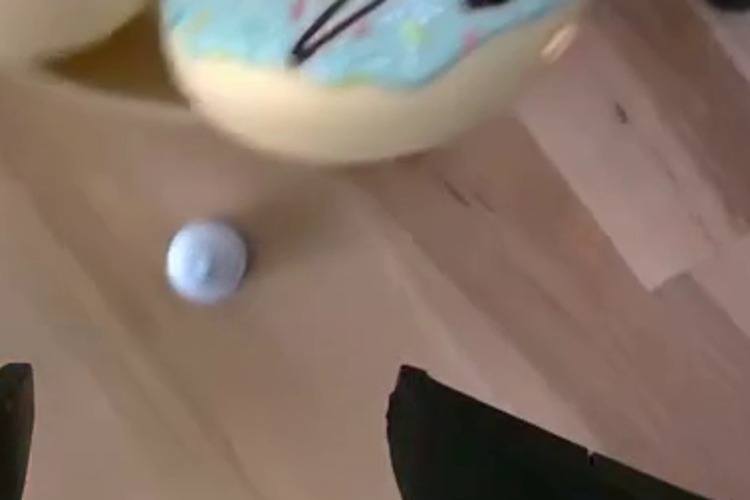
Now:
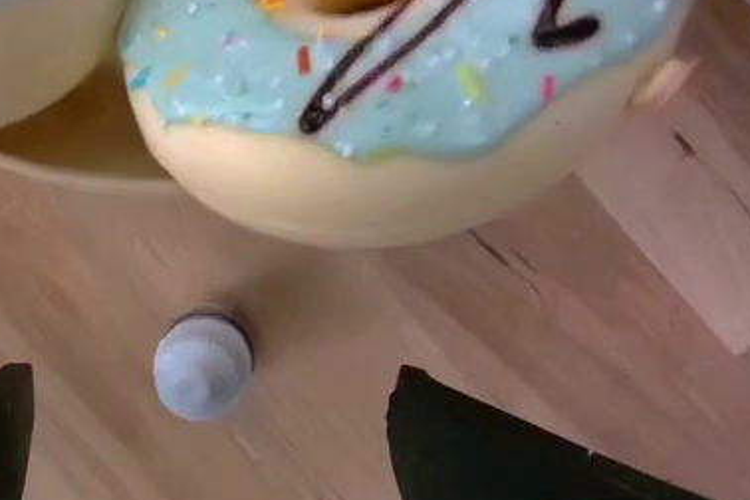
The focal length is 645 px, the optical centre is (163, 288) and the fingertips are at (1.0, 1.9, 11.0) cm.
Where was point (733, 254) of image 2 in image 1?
[653, 208]
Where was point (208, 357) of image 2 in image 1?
[212, 245]
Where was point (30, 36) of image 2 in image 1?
out of view
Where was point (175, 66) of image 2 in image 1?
[202, 12]
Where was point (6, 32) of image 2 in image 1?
out of view
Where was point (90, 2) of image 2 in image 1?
out of view
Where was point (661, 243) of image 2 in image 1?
[596, 194]
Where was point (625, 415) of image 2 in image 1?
[557, 338]
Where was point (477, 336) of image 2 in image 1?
[437, 264]
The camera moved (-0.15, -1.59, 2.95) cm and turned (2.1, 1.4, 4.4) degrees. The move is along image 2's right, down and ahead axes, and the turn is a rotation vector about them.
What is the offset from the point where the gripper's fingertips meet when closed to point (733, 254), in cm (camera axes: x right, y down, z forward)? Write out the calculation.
In image 1: (653, 208)
Lens distortion: small
Without the rotation = (653, 208) rotated by (-2.1, -1.4, -4.4) degrees = (620, 197)
Parallax in x = 620 - 733 = -113 px
Pixels from centre = 620 - 163 = 457 px
Depth = (focal length × move right - pixels from centre × move ahead) / parallax = (645 × (-0.15) - 457 × 2.95) / (-113) = (-96.75 - 1348.15) / (-113) = -1444.9 / (-113) = 12.8 cm
Right of the camera ≈ 11.5 cm
Down from the camera ≈ -0.7 cm
From the fingertips = (right, down, depth) - fingertips = (11.5, -0.7, 12.8) - (1.0, 1.9, 11.0) = (10.5, -2.6, 1.8) cm
Is that point where the fingertips would close? no
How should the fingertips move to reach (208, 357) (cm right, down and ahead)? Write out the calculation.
In image 1: (212, 245)
Lens distortion: small
Without the rotation = (212, 245) rotated by (-2.1, -1.4, -4.4) degrees = (194, 266)
Parallax in y = 266 - 357 = -91 px
Pixels from centre = 266 - 288 = -22 px
Depth = (focal length × move down - pixels from centre × move ahead) / parallax = (645 × (-1.59) - (-22) × 2.95) / (-91) = (-1025.55 - (-64.9)) / (-91) = -960.65 / (-91) = 10.6 cm
Right of the camera = (x - centre x) × depth / focal length = (208 - 163) × 10.6 / 645 = 0.7 cm
Down from the camera = (y - centre y) × depth / focal length = (357 - 288) × 10.6 / 645 = 1.1 cm
From the fingertips = (right, down, depth) - fingertips = (0.7, 1.1, 10.6) - (1.0, 1.9, 11.0) = (-0.3, -0.8, -0.4) cm
Is that point where the fingertips would close? yes
